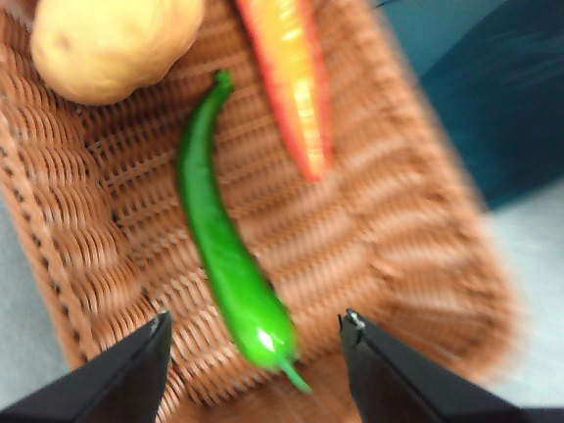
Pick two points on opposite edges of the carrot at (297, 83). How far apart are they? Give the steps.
Real span ≈ 3.4 cm
Opposite edges: (267, 94), (327, 73)
Apparent span = sqrt((327 - 267)^2 + (94 - 73)^2) = 64 px
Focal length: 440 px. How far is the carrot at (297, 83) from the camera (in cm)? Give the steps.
Depth = focal length * real span / apparent span = 440 * 3.4 / 64 = 23.4 cm
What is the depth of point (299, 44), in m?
0.229
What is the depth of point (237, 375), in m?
0.236
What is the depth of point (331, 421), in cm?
19.2
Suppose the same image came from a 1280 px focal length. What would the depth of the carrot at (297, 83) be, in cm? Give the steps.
Depth = focal length * real span / apparent span = 1280 * 3.4 / 64 = 68.0 cm
